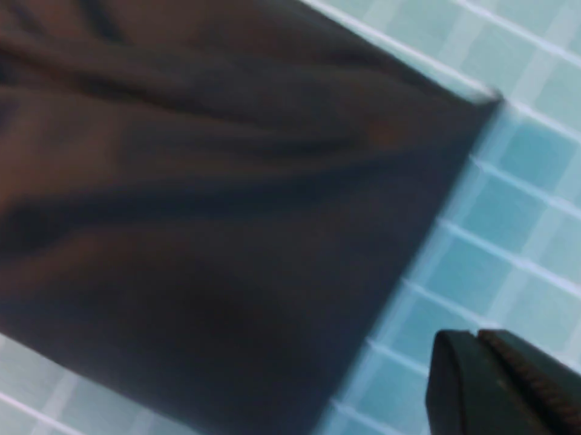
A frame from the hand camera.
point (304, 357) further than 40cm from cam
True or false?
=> false
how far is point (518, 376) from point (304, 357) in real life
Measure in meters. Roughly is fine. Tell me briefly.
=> The vector from point (304, 357) to point (518, 376) has a length of 0.21m.
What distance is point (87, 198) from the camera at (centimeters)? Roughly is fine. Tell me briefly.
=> Point (87, 198) is at a depth of 28cm.
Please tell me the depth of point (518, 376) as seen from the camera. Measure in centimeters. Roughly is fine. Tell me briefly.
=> In this image, the depth of point (518, 376) is roughly 9cm.
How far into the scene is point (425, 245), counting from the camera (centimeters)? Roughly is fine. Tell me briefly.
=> The distance between the lens and point (425, 245) is 29cm.
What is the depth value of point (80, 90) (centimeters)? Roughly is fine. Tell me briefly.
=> The distance from the camera to point (80, 90) is 29cm.
